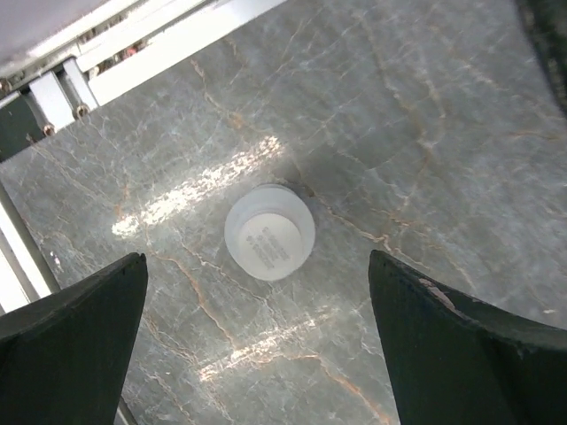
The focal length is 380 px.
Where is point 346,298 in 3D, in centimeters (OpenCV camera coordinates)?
(4.2, 5.9, 26.2)

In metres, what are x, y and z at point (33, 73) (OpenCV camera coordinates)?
(-0.182, -0.101, 0.267)

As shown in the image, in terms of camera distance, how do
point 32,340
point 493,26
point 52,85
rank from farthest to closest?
point 52,85, point 493,26, point 32,340

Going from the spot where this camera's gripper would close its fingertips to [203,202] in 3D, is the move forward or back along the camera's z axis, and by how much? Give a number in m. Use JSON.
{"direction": "forward", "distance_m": 0.107}

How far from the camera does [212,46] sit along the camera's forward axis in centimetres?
24.5

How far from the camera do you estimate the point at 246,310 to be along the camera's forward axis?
26.4cm

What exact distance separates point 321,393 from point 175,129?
208 millimetres

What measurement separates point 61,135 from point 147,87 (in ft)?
0.22

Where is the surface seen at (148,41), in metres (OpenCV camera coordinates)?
(-0.095, -0.121, 0.263)

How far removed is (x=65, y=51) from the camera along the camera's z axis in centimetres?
26.6

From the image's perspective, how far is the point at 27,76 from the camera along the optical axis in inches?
10.54

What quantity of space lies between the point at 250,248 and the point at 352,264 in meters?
0.12

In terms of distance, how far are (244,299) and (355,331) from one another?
79 millimetres

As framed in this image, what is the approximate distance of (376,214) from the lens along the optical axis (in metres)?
0.26

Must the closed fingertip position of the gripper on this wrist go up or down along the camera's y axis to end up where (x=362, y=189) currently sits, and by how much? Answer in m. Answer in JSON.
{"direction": "up", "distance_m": 0.034}

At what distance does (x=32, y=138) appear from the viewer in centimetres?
26.7

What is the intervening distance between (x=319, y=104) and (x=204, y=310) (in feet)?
0.52

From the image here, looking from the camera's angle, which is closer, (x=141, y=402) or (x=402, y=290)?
(x=402, y=290)

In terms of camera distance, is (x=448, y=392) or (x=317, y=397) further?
(x=317, y=397)

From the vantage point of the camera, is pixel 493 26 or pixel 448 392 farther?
pixel 493 26

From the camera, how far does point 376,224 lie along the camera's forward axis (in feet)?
0.84

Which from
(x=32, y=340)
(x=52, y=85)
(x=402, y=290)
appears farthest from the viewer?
(x=52, y=85)

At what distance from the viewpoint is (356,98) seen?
24.8 cm

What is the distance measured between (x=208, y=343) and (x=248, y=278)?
0.183ft

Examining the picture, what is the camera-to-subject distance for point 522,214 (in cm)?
25.5

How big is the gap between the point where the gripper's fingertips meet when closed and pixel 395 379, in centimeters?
6.3

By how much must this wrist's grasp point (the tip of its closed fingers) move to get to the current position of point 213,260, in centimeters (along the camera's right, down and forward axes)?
(-3.7, 1.4, 11.1)
